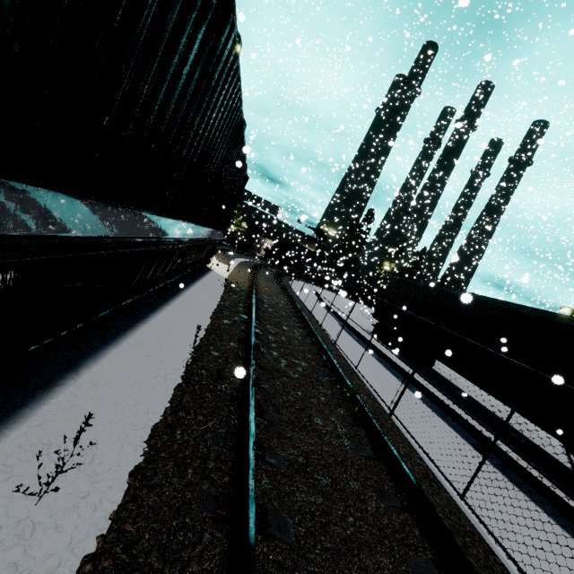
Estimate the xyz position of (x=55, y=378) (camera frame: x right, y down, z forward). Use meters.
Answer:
(-2.06, 0.81, 2.54)

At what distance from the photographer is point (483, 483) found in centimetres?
583

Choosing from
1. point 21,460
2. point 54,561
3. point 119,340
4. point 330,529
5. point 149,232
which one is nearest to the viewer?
point 54,561

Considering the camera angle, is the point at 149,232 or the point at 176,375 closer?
the point at 149,232

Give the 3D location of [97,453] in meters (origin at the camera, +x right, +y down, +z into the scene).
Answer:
(-1.44, 1.26, 2.18)

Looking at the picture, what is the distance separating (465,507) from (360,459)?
6.34 feet

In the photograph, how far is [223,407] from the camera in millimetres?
3383

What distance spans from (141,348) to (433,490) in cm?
436

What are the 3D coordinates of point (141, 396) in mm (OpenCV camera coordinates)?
(-1505, 1134, 2963)

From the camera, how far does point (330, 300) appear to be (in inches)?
1045

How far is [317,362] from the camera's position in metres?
6.69

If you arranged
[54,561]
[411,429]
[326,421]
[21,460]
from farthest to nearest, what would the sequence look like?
1. [411,429]
2. [326,421]
3. [21,460]
4. [54,561]

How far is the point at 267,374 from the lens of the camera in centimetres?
486

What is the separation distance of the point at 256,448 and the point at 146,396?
1.27m

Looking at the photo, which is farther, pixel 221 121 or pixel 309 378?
pixel 309 378

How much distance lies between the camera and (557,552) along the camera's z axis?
4652mm

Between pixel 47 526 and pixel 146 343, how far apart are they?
247 cm

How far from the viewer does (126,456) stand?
90.4 inches

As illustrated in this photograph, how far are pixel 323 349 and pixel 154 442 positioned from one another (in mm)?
5525

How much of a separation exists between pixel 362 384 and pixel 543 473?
3946 mm

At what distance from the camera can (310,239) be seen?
5819 centimetres

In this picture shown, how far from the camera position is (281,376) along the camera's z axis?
507cm

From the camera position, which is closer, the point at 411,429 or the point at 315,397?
the point at 315,397
